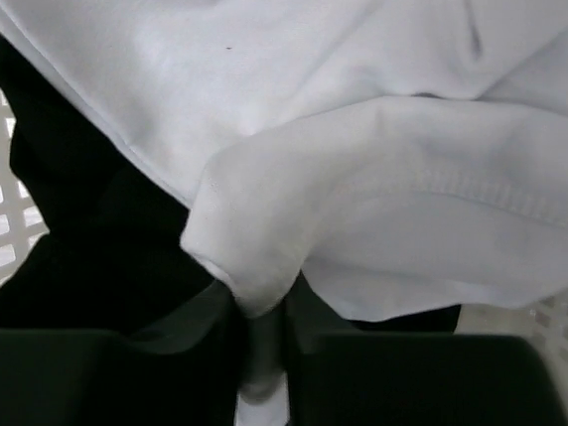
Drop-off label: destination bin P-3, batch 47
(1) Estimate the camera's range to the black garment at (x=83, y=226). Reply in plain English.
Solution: Looking through the camera, the black garment at (x=83, y=226) is about 13.5 centimetres away.
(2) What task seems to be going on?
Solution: Picking up laundry
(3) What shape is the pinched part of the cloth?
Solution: It narrows like a funnel toward the gripper's jaws.
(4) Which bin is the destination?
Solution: Bin P-3
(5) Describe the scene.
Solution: A dark gripper is pinching a piece of white fabric, which spreads out in soft folds. Black fabric lies beneath it, and parts of a pale surface with holes, like a laundry basket, show at the edges.
